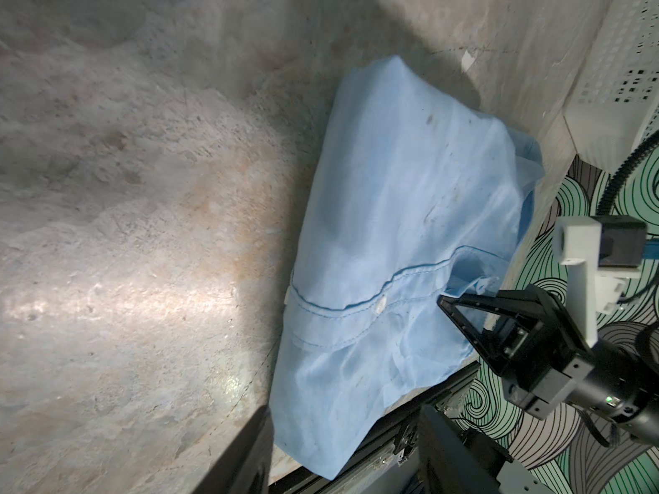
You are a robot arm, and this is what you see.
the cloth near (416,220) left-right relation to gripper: right
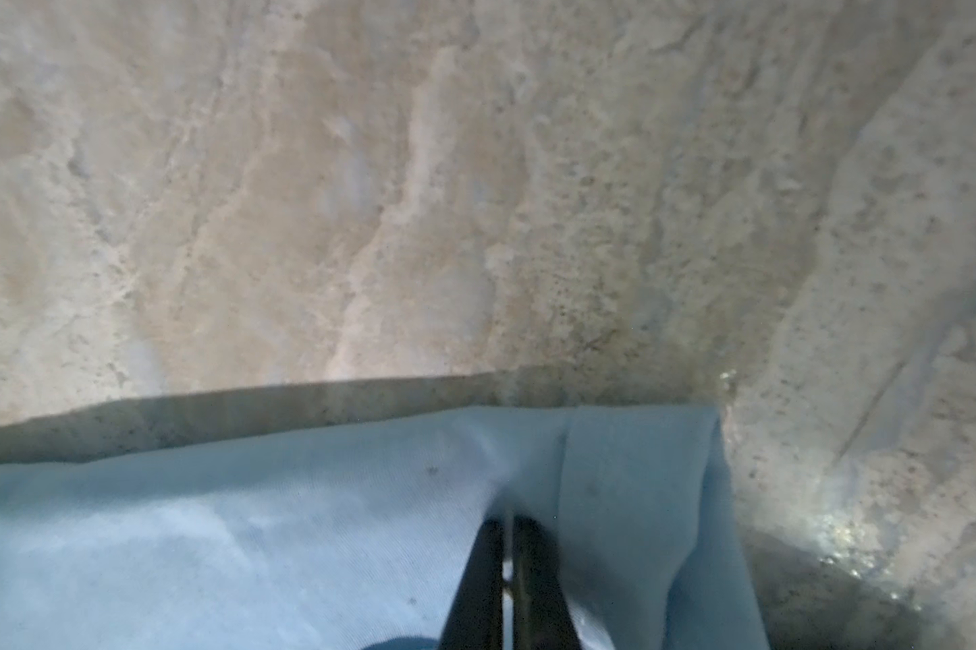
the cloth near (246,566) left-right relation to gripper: left
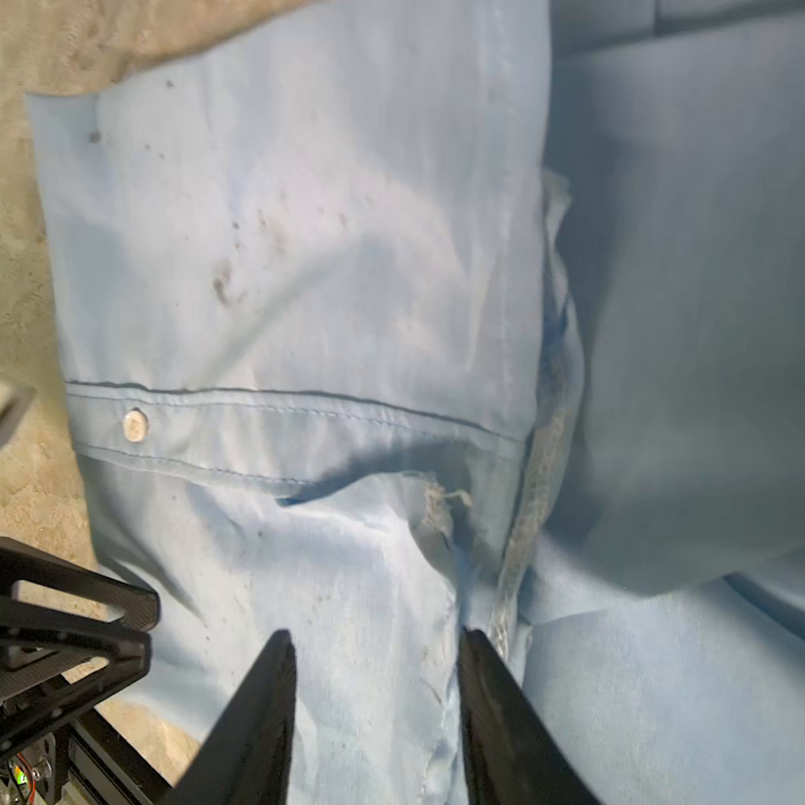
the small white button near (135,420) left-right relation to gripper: left
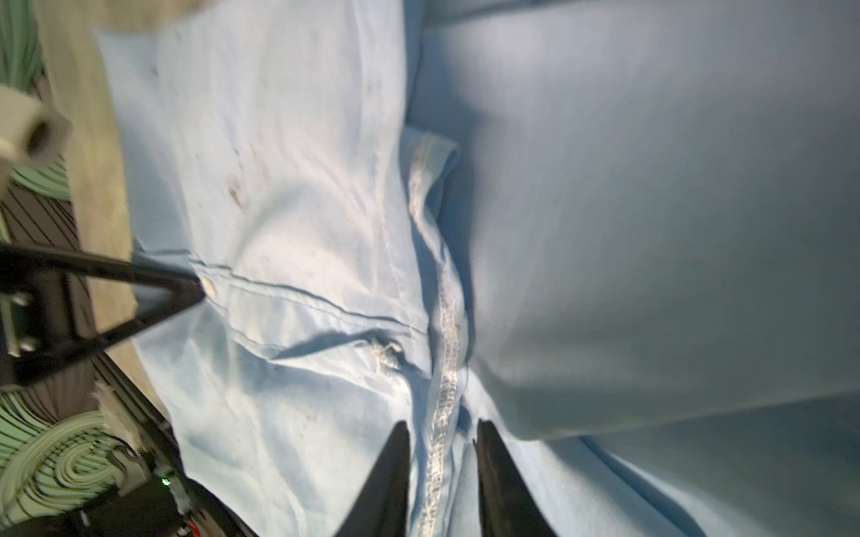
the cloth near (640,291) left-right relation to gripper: right
